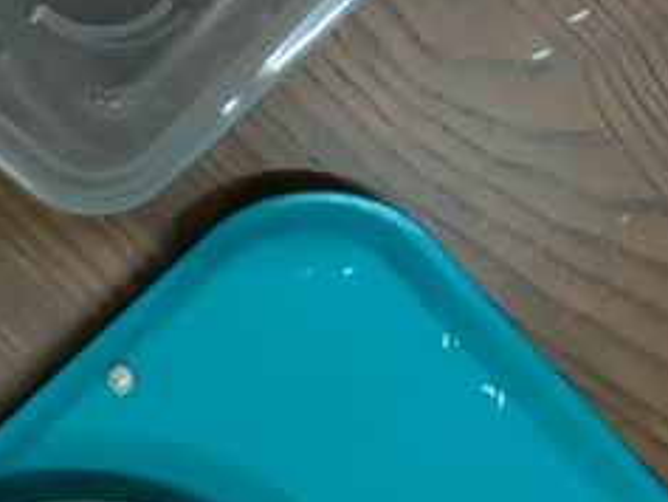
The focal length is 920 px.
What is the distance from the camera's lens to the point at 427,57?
0.287m

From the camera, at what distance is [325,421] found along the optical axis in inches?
12.01

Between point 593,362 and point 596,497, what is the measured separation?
0.163 ft

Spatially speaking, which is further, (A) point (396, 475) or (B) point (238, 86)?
(A) point (396, 475)

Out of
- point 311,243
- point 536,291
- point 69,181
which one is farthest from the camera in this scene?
point 536,291

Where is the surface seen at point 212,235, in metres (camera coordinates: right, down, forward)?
(-0.037, -0.004, 0.273)

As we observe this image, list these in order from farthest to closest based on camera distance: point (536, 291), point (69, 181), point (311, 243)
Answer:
1. point (536, 291)
2. point (311, 243)
3. point (69, 181)

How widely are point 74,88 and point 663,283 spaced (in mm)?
197

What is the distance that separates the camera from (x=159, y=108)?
0.891 feet

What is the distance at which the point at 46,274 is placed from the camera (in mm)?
279

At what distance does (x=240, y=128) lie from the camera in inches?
11.06

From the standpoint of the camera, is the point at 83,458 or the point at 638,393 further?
the point at 638,393

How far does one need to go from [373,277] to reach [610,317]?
0.081 metres

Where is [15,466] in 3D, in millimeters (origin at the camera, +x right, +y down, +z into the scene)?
(-106, 71, 288)

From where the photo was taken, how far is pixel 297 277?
29.1 cm

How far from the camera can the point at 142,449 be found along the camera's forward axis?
0.969 feet

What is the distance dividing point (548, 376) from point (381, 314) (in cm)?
5.8

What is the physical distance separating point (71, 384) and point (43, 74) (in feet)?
0.313

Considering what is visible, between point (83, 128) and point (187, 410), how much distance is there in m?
0.096

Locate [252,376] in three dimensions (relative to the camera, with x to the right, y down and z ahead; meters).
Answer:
(-0.027, 0.041, 0.296)

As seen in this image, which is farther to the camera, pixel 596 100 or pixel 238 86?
pixel 596 100

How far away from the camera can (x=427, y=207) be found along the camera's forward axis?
29.7 centimetres

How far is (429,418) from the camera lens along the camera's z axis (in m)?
0.312
